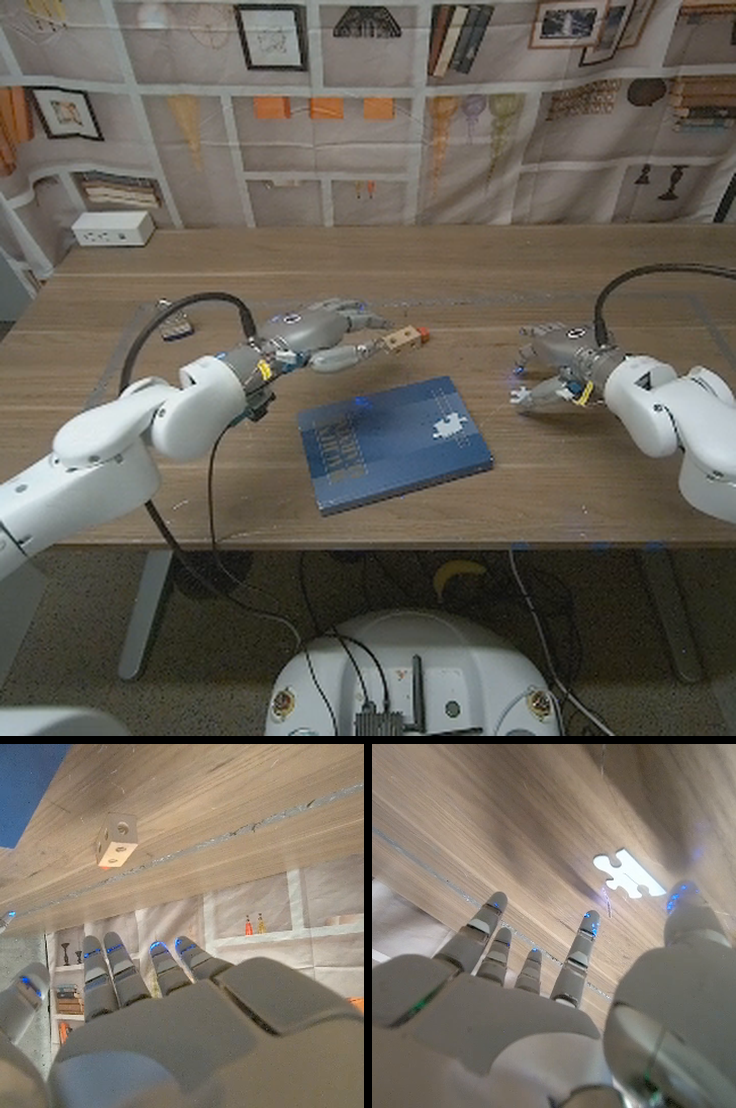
spatial distance the surface at (120,897) to the surface at (199,802): 0.333 m
the surface at (108,884) z distance from camera: 0.452 m
camera-to-surface at (120,897) distance: 0.557 m
farther object (the surface at (57,1023) | the surface at (300,764)): the surface at (57,1023)
